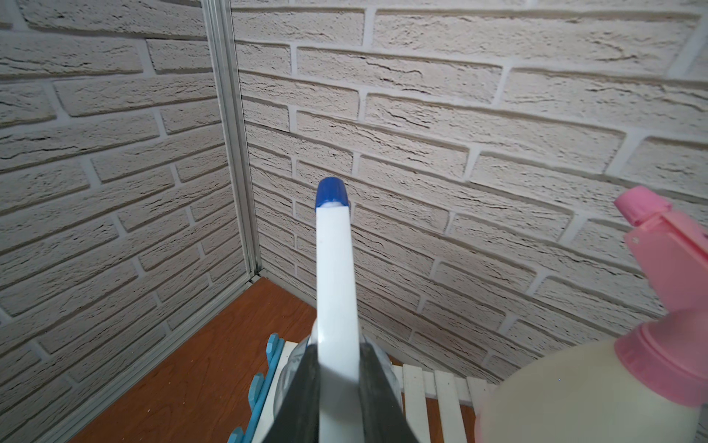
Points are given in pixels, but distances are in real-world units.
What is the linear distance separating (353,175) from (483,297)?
0.993 feet

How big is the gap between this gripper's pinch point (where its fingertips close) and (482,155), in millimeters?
336

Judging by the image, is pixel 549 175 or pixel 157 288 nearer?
pixel 549 175

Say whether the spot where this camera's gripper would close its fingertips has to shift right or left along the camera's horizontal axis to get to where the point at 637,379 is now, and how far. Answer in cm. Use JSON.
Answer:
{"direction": "right", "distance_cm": 14.7}

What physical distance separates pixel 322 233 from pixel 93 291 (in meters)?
0.552

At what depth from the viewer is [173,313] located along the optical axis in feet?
1.924

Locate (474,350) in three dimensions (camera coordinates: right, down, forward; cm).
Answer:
(25.8, 24.0, 48.0)

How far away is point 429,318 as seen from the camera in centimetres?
50.7

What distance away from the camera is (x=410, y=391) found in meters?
0.239

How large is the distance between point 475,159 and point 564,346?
0.313m

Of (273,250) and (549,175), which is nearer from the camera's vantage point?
(549,175)

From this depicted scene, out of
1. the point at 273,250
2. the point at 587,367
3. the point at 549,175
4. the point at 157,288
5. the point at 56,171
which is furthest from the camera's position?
the point at 273,250

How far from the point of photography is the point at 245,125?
55.6 cm

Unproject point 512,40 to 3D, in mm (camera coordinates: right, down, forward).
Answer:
(192, -183, 277)

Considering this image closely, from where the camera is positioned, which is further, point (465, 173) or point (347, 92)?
point (347, 92)

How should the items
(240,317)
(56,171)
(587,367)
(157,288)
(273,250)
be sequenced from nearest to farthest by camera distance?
1. (587,367)
2. (56,171)
3. (157,288)
4. (240,317)
5. (273,250)

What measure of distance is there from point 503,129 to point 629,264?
0.718ft

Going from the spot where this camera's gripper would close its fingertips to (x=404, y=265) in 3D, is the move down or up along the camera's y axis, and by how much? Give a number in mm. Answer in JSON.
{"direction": "down", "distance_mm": 37}

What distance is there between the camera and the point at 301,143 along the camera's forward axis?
493mm

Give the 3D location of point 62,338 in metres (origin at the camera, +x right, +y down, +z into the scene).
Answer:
(-0.466, 0.189, 0.414)

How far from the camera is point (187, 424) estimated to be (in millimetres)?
437

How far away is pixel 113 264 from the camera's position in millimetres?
443

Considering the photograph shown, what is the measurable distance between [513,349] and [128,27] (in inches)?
30.77

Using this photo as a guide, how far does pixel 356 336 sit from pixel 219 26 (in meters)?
0.558

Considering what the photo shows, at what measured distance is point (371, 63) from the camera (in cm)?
36.4

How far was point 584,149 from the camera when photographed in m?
0.284

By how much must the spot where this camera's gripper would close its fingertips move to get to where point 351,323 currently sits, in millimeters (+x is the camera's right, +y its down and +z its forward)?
(3, -18, -13)
